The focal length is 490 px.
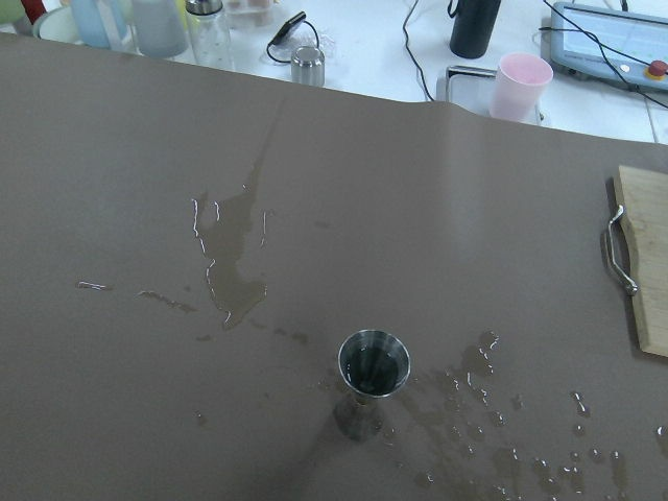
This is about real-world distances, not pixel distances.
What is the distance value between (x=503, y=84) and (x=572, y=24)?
37.7 centimetres

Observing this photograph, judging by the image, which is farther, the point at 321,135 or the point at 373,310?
the point at 321,135

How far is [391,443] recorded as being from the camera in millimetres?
399

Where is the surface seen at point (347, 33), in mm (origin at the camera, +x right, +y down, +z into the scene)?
(24, -425, 940)

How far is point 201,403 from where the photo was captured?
41.3 centimetres

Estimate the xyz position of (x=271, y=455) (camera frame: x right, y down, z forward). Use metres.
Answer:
(-0.050, 0.163, 0.390)

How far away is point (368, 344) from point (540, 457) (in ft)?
0.617

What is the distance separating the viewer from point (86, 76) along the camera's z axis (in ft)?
2.187

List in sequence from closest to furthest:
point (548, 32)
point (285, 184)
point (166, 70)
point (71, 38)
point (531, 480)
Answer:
point (531, 480), point (285, 184), point (166, 70), point (71, 38), point (548, 32)

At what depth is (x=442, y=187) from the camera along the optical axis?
0.571 meters

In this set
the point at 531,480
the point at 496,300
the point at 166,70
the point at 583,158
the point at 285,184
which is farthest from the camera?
the point at 166,70

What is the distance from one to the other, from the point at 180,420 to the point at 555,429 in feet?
1.038

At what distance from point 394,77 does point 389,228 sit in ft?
1.442

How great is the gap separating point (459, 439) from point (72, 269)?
40.1 centimetres

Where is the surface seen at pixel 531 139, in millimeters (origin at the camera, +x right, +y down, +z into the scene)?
(254, -147, 625)

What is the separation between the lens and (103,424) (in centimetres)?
40.0

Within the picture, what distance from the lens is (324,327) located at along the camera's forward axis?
0.459m

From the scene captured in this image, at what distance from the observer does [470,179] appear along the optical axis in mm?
581

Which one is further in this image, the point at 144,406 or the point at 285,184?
the point at 285,184

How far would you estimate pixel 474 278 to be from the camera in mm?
498

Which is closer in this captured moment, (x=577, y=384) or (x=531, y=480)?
(x=531, y=480)

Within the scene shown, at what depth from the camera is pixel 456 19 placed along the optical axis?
874 millimetres

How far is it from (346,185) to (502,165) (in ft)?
0.646
